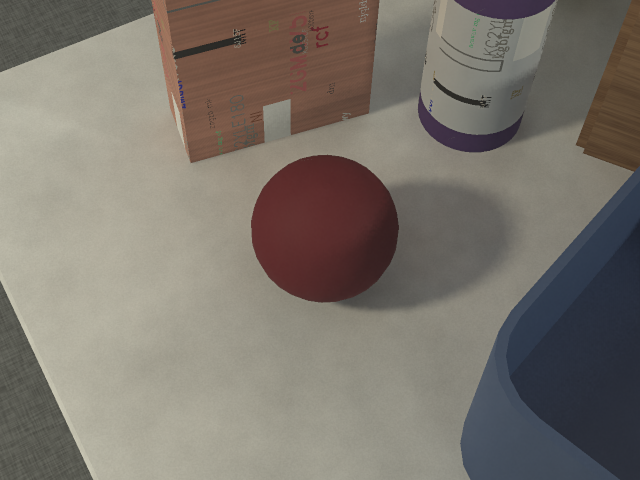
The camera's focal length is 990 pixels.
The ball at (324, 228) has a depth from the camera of 41.2 centimeters.
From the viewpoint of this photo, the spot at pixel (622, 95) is 47.0 centimeters away.
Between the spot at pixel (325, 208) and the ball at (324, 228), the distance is 0.8 centimeters.
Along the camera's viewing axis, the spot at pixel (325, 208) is 41.3 centimeters out.
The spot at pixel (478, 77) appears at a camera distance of 46.4 centimeters.
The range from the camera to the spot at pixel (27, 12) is 160.5 centimeters.
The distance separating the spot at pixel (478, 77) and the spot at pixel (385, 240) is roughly 9.7 centimeters.
